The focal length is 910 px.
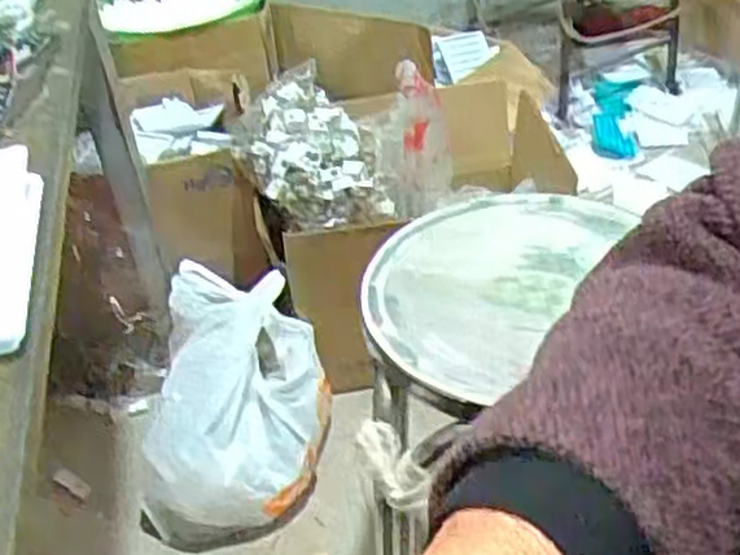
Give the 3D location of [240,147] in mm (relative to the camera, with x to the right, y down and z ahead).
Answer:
(-178, -179, 1250)

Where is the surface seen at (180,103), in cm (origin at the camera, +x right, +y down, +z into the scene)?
(-32.0, -29.5, 153.8)

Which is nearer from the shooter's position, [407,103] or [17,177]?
[17,177]

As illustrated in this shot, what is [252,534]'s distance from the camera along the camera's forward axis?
1.151 m

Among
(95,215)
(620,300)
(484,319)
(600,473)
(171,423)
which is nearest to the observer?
(600,473)

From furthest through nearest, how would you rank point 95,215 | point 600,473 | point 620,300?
point 95,215 > point 620,300 > point 600,473

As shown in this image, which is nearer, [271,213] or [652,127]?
[271,213]

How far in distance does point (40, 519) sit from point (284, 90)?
65.5 cm

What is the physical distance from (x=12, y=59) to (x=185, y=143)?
885 mm

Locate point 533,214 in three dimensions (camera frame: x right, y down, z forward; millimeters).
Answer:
(156, -60, 870)

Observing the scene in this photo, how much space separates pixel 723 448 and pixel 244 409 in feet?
2.925

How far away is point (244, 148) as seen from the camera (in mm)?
1235

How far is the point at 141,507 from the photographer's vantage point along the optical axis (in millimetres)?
1139

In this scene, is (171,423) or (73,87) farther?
(171,423)

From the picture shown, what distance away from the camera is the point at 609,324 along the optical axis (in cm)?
28.4

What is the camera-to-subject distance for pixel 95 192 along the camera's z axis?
122.2 cm

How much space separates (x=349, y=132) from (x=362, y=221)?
5.05 inches

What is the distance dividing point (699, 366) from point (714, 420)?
0.68 inches

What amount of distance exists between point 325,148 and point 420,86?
0.573ft

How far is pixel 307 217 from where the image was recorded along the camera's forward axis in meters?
1.169

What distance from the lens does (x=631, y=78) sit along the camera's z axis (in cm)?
197.9

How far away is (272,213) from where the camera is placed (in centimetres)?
117.6

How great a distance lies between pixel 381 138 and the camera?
130.4 centimetres
